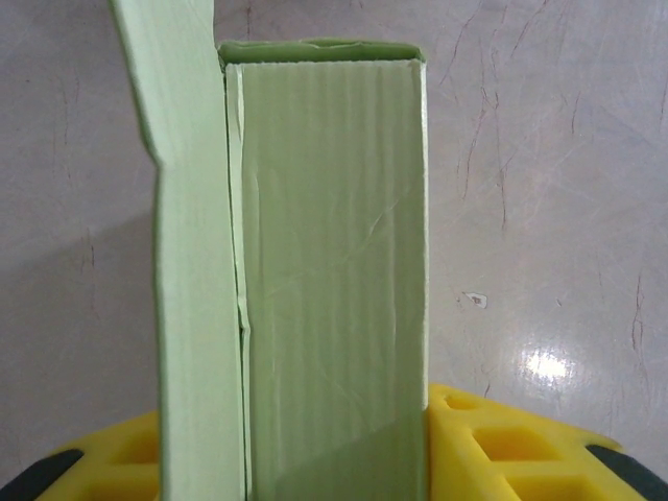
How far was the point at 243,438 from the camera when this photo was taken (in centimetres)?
7.4

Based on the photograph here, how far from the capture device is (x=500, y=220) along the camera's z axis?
6.96 inches

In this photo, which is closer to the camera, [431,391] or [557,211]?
[431,391]

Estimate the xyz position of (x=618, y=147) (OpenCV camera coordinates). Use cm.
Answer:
(12.7, -4.6, 17.7)

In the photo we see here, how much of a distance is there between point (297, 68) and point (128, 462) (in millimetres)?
73

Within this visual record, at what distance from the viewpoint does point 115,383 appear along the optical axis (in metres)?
0.176

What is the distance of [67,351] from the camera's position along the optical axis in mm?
176

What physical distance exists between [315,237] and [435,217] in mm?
114

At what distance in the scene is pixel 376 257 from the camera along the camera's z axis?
74mm

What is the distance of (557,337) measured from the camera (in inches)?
6.96

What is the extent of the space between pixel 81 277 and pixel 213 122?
0.471ft

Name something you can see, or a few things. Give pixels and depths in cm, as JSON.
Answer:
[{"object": "paper box", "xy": [325, 262], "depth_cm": 7.4}]

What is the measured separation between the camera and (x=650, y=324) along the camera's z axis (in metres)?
0.177

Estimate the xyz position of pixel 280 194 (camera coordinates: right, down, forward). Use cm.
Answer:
(-0.9, -1.0, 7.4)

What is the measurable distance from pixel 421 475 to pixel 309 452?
0.068ft

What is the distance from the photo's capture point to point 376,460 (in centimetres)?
7.4

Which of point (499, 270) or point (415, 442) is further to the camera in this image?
point (499, 270)

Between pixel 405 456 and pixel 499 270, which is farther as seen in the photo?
pixel 499 270
